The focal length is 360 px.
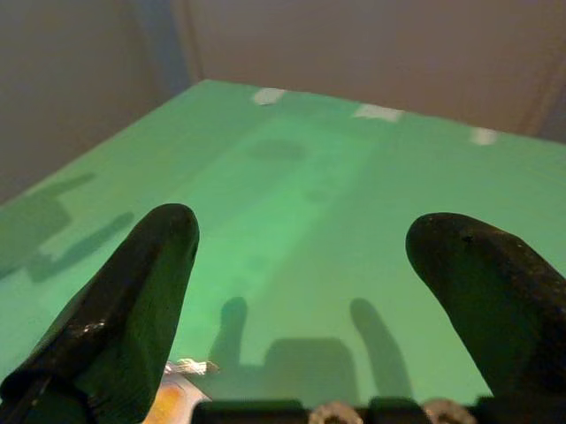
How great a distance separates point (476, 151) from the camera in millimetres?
345

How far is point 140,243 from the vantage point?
0.077 metres

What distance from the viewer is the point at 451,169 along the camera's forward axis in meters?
0.325

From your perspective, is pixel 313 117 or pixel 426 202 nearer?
pixel 426 202

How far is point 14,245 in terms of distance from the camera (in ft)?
0.888

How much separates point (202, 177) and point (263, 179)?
5.7 centimetres

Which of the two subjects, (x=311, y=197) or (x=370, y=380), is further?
(x=311, y=197)

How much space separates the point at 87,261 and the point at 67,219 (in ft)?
0.182

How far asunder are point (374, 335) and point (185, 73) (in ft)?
2.815

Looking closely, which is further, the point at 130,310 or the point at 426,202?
the point at 426,202

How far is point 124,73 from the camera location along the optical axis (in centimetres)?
84.4

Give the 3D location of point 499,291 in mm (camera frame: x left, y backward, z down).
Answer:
(-42, -70, 16)

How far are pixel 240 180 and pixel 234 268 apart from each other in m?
0.099

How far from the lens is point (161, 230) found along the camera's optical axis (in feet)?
0.271

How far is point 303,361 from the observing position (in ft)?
0.644

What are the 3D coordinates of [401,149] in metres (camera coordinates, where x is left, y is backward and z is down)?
(-0.117, -0.350, -0.057)

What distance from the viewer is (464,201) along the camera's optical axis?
0.292 metres

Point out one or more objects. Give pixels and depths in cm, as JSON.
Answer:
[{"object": "keys", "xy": [181, 370], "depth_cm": 19.4}]
